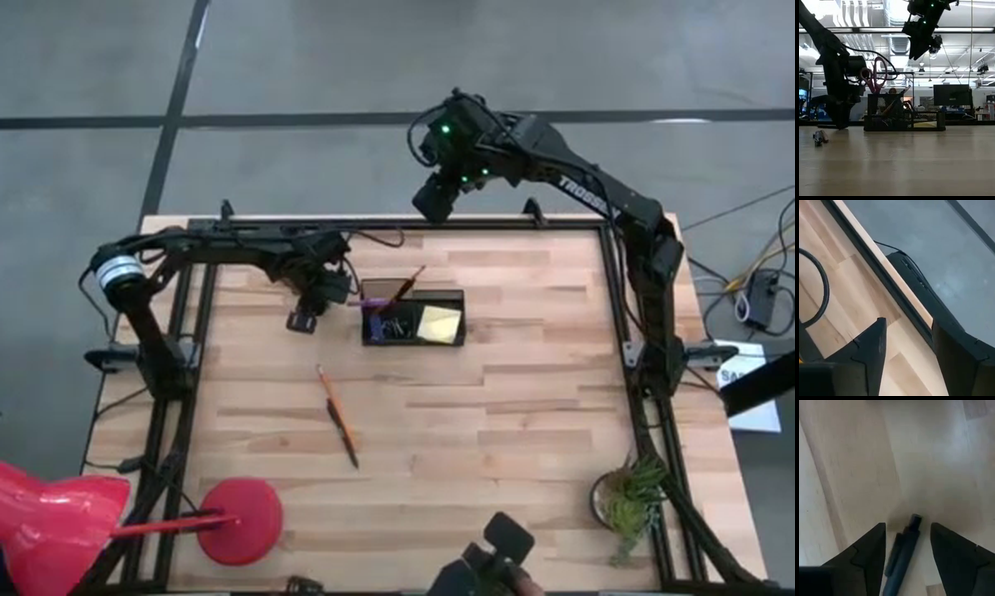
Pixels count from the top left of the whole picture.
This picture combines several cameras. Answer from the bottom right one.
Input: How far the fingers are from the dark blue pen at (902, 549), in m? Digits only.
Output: 0.013
